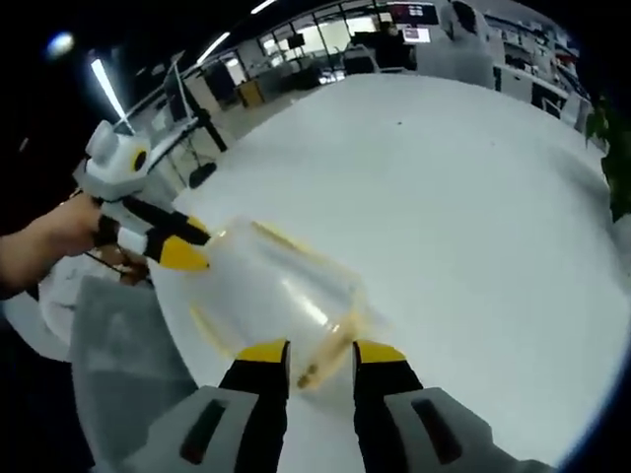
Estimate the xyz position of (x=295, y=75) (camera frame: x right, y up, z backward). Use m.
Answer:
(-0.552, 3.913, -3.689)

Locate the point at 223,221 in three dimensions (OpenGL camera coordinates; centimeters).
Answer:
(-17.8, 4.1, -35.9)

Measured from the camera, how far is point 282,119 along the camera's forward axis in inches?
23.98

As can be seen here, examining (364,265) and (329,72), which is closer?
(364,265)

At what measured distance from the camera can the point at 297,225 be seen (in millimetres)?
292

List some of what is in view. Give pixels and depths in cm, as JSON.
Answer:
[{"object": "container", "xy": [281, 296], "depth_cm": 23.5}]

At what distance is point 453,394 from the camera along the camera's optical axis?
0.392ft

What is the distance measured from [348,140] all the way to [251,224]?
0.843 feet

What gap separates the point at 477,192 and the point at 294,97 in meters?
4.236

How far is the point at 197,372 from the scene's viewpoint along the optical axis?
0.658ft

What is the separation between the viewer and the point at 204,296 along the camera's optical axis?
270 mm

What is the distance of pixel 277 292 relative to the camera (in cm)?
23.9

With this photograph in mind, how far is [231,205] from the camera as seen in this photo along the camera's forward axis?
0.380 m

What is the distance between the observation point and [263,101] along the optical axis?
3.908 m

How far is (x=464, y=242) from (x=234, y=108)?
5882 millimetres

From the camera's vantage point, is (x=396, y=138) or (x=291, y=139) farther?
(x=291, y=139)

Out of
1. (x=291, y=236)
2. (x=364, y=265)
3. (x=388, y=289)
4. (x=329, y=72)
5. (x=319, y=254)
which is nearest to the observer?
(x=388, y=289)

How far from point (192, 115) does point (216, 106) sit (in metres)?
5.209
